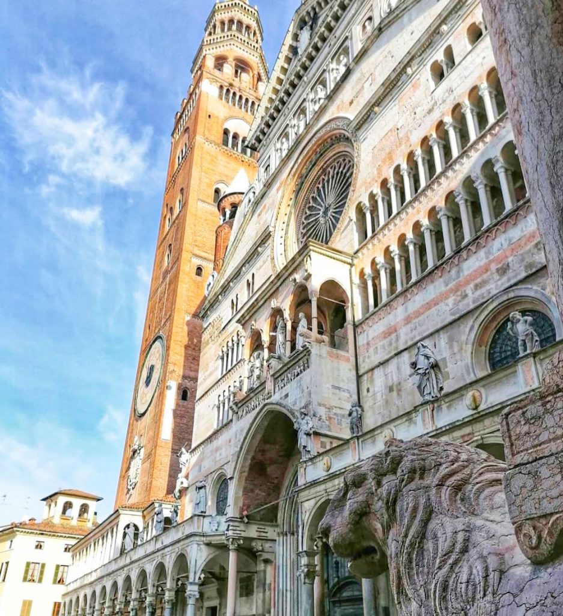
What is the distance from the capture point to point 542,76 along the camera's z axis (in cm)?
243

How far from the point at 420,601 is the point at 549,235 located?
2.26 metres

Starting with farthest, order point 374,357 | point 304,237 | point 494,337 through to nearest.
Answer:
point 304,237 → point 374,357 → point 494,337

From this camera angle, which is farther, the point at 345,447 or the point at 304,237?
the point at 304,237

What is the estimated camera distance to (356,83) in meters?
22.9

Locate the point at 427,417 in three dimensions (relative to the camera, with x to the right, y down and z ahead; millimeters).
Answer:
(2951, 2216, 11711)

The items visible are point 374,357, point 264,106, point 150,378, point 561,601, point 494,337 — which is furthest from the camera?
point 150,378

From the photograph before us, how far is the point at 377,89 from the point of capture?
2045 cm

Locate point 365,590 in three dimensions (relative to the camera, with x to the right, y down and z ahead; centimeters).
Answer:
(177, 594, 1220)

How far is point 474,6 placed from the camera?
17000 millimetres

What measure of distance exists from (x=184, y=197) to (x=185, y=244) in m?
5.96

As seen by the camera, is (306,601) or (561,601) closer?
(561,601)

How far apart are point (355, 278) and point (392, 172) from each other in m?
3.59

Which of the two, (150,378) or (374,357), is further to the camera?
(150,378)

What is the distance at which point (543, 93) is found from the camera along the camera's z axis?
2420mm

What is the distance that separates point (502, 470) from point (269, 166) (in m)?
27.5

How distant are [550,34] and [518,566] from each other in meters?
2.43

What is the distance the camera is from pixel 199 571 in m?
19.5

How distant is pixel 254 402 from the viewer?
19953mm

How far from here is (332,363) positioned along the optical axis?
1708 centimetres

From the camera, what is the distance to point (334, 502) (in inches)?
170

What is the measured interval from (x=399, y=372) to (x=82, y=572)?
3191 centimetres

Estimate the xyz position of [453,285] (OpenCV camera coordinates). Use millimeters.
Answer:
(4362, -570, 14656)
